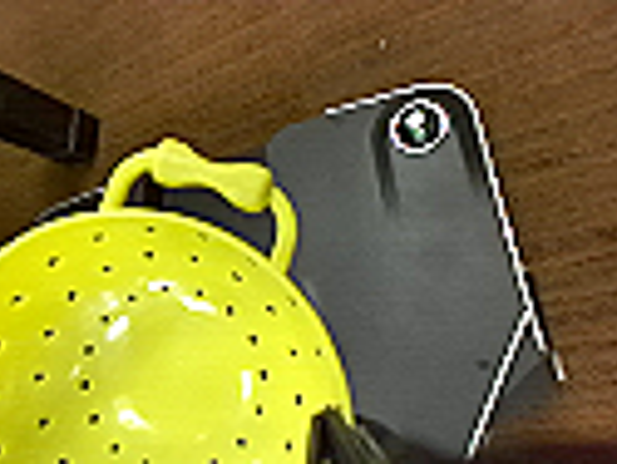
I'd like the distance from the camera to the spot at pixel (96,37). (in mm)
941 millimeters
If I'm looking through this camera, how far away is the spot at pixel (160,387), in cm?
13.9 centimeters
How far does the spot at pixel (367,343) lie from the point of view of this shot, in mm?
425 millimeters
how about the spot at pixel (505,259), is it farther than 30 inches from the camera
no
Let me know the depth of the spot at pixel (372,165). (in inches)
18.5 inches
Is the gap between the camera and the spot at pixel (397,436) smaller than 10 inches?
no
